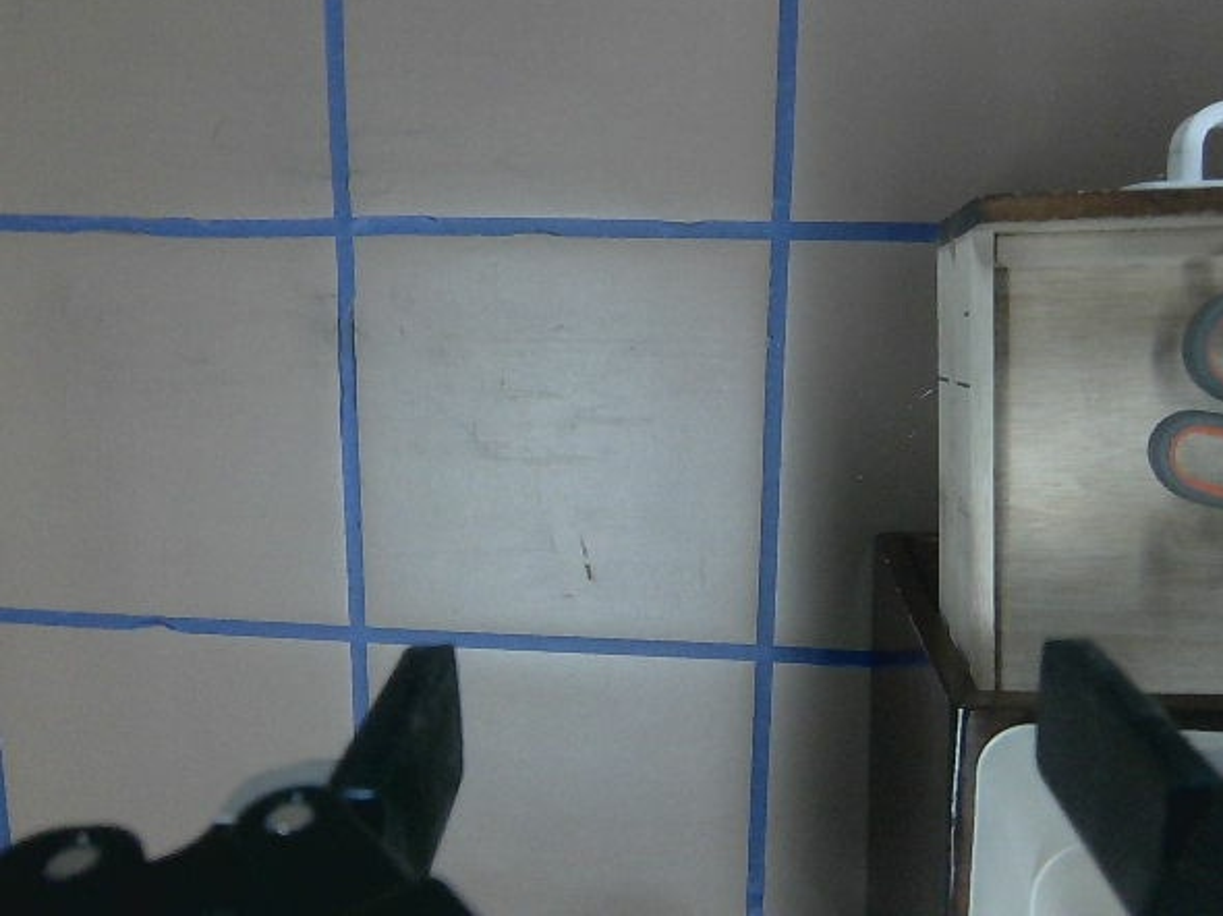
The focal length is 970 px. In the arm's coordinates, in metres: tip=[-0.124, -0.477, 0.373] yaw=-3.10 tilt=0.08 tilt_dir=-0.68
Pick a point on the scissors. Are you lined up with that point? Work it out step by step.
Scissors: at (1176, 430)
Where the gripper would land: (760, 382)
Offset right in the image ~ 0.169 m
Offset up in the image ~ -0.007 m
Image right, in the arm's axes = (cos(yaw), sin(yaw)) = (cos(-3.10), sin(-3.10)) = (-0.999, -0.042)
Image up, in the arm's axes = (-sin(yaw), cos(yaw)) = (0.042, -0.999)
Move = offset right * image right + offset up * image up = 0.169 * (-0.999, -0.042) + (-0.007) * (0.042, -0.999) = (-0.169, 0.000) m
New position = tip + move = (-0.124, -0.477) + (-0.169, 0.000) = (-0.293, -0.477) m
Length of the move = sqrt((-0.169)**2 + 0.000**2) = 0.169 m
Lined up (within 0.02 m)? 0.169 >= 0.02, so no
